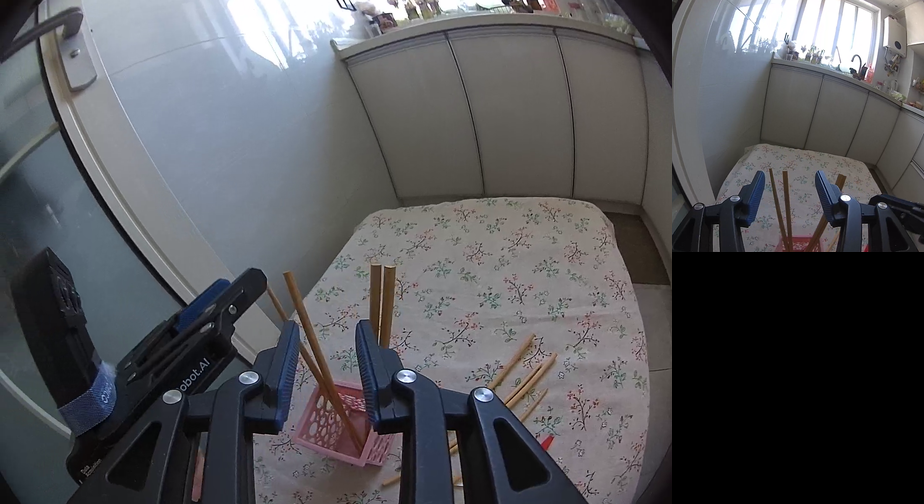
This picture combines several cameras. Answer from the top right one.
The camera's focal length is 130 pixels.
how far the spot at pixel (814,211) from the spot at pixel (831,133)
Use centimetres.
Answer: approx 79.8 cm
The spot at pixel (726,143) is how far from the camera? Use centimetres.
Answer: Depth: 51.1 cm.
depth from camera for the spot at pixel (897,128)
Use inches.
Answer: That's 37.1 in.
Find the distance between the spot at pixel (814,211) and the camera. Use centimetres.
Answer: It's about 32.0 cm away.
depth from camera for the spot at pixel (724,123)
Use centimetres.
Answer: Around 47.7 cm.
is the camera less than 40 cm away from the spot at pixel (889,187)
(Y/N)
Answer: N
